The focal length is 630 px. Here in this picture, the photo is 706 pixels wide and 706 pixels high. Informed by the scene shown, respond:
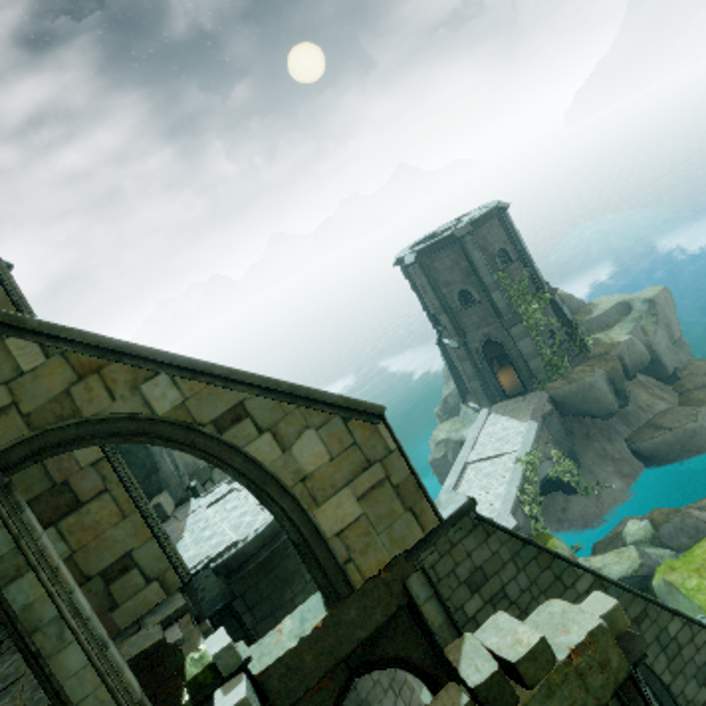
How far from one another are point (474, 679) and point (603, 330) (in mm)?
35756

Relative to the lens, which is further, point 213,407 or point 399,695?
point 399,695

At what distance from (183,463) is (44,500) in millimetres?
10198

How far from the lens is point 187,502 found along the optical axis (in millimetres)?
19906

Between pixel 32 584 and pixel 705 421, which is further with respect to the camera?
pixel 705 421

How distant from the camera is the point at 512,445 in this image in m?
31.1

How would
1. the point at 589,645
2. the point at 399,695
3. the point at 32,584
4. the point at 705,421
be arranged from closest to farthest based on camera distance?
the point at 589,645 < the point at 32,584 < the point at 399,695 < the point at 705,421

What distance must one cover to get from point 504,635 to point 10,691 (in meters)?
11.2

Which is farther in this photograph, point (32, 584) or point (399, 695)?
point (399, 695)

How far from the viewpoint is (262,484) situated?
1024 centimetres

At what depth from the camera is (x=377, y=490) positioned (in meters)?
11.0

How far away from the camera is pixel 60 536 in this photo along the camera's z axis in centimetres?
1279

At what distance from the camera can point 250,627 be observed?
47.9ft

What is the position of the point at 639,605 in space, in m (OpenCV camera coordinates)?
(5.52, 4.83, 13.20)

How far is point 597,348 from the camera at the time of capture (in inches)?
1430

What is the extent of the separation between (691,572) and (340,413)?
16.4 m

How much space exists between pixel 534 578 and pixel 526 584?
7.9 inches

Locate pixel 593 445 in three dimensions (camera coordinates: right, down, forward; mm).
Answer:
(12268, 4559, 33905)

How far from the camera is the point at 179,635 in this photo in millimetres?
12345

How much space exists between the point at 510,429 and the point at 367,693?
19127 mm

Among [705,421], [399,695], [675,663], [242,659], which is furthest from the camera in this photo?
[705,421]

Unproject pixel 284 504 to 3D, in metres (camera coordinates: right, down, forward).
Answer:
(-1.12, 2.38, 10.38)

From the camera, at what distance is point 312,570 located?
1066 centimetres
